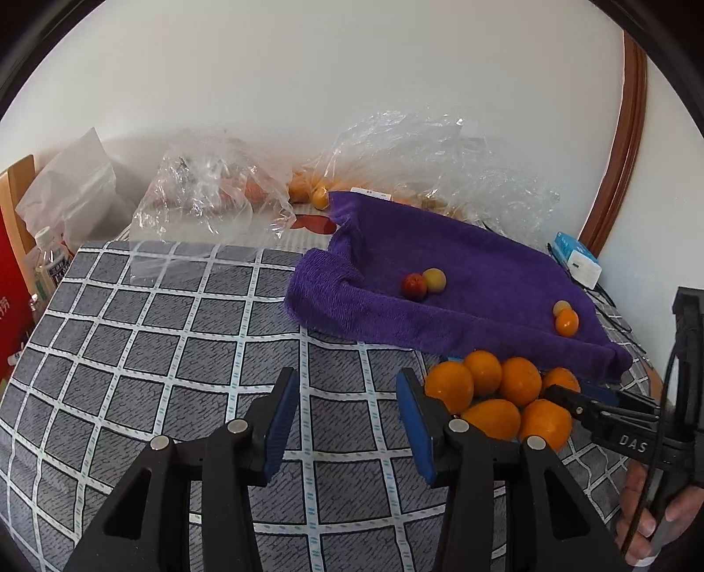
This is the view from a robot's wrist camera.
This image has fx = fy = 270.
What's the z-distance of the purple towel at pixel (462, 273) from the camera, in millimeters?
approximately 286 millimeters
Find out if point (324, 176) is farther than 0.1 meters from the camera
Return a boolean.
true
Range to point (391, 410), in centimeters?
approximately 15.3 centimeters
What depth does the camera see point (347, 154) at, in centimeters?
approximately 35.1 centimeters
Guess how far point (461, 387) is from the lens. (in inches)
approximately 5.7 inches
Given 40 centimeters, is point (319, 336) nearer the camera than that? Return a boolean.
true
